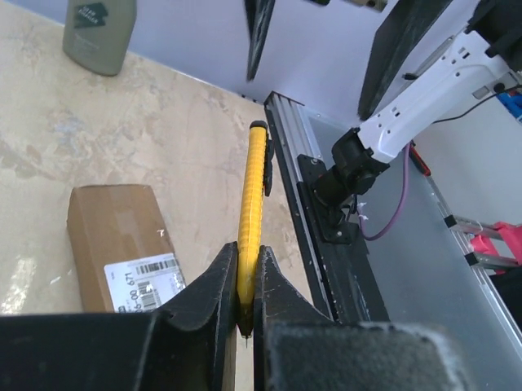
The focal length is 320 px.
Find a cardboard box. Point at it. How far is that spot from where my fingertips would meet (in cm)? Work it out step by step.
Where the fingertips would meet: at (248, 250), depth ≈ 14.8 cm
Cardboard box: at (127, 268), depth ≈ 27.5 cm
Ahead = object depth − fingertip depth = 27.5 − 14.8 = 12.7 cm
Right of the fingertips ≈ -11.2 cm
Down from the fingertips ≈ 3.7 cm
Straight-line distance = √(ahead² + right² + down²) = √(12.7² + (-11.2)² + 3.7²) = 17.3 cm
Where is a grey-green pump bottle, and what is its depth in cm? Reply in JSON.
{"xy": [99, 28], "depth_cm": 42.9}
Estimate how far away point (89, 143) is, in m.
0.41
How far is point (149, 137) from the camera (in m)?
0.47
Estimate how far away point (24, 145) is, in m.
0.36
